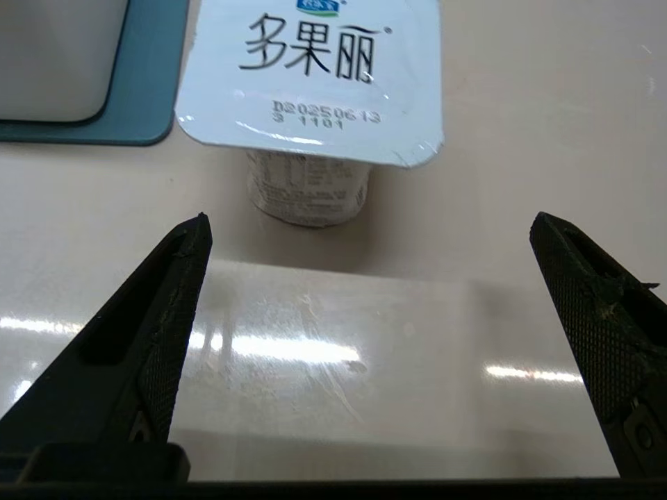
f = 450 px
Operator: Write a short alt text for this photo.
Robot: A robot gripper's open black jaws face a small foil-lidded cup on a shiny pale surface.
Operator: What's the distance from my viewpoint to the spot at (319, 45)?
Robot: About 12.3 centimetres
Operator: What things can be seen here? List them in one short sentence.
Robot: There is a foil-lidded cup, part of a white object on a teal base, a glossy pale surface and two black gripper jaws.
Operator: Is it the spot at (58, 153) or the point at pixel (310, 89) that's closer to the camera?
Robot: The point at pixel (310, 89)
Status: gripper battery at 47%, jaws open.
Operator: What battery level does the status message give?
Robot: 47%
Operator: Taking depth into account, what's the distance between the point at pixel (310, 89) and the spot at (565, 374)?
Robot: About 12.5 centimetres
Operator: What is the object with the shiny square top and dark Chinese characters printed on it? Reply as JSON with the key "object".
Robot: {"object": "small cup with a foil lid"}
